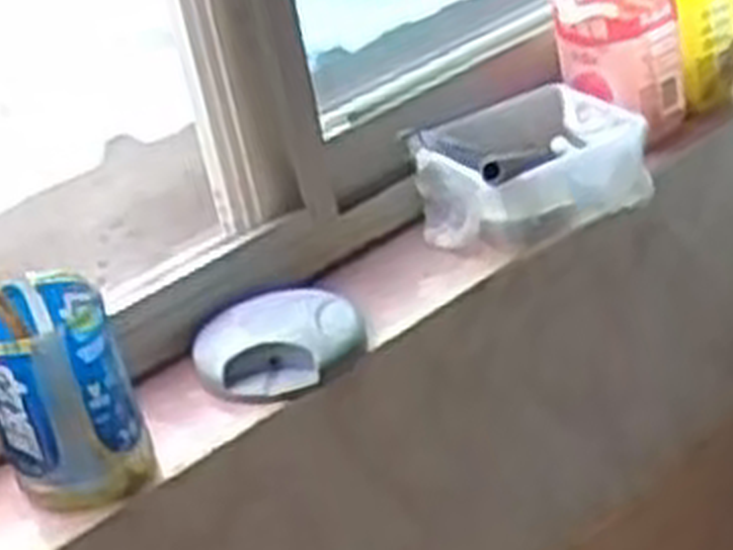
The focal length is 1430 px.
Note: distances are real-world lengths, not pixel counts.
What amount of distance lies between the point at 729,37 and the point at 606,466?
0.393 metres

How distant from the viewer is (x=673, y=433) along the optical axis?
1.307 meters

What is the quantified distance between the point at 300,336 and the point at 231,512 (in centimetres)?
13.1

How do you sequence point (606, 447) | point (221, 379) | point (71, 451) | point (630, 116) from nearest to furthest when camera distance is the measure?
1. point (71, 451)
2. point (221, 379)
3. point (630, 116)
4. point (606, 447)

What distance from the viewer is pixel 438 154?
1.126 meters

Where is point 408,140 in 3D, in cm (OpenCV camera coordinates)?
(3.4, -10.5, 114.0)

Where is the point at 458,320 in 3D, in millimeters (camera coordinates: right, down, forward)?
(68, 34, 1062)

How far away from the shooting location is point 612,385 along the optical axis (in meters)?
1.226

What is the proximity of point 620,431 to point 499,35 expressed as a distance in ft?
1.198

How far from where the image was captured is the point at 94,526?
2.974ft

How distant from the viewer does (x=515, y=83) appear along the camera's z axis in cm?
120.5

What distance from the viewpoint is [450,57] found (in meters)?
1.228

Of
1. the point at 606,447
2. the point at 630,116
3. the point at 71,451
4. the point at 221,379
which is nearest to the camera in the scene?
the point at 71,451

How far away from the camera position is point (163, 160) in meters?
1.147

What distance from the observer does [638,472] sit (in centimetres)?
129.4

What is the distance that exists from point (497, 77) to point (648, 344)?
0.877 feet

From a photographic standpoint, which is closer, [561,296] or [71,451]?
[71,451]

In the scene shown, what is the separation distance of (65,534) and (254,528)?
0.439 ft

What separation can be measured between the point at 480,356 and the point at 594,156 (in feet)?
0.583

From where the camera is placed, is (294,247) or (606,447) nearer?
(294,247)

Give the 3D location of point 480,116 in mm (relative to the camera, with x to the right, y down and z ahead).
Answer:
(95, -131, 1188)

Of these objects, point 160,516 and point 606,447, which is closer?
point 160,516

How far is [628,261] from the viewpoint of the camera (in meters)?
1.179
